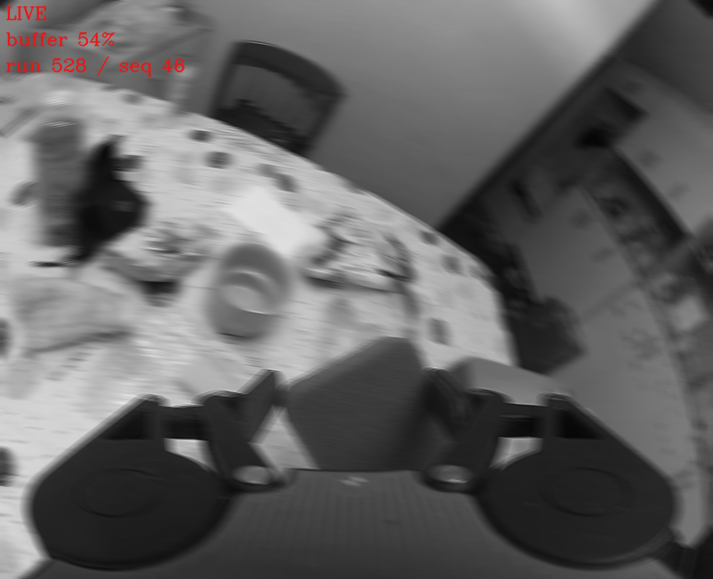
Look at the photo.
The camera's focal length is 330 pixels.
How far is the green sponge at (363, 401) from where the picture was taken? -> Looks like 134mm.
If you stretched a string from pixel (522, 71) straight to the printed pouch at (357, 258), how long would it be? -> Looks like 1102mm.
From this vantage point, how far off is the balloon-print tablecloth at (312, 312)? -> Somewhere near 439mm.
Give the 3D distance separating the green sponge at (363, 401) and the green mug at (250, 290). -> Close to 284mm.
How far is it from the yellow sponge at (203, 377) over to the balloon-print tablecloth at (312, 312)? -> Roughly 178mm in a straight line.
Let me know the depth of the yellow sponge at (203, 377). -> I'd estimate 299mm.
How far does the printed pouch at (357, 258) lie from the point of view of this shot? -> That's 521mm.
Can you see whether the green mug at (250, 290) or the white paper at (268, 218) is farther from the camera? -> The white paper is the more distant one.
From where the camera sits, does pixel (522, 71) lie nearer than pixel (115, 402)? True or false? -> false
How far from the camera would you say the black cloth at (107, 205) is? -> Approximately 292mm.
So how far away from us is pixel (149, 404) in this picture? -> It's about 84mm away.
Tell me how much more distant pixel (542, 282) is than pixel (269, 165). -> 1683mm behind.
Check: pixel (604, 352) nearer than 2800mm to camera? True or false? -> true
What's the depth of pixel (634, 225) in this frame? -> Looks like 1835mm.
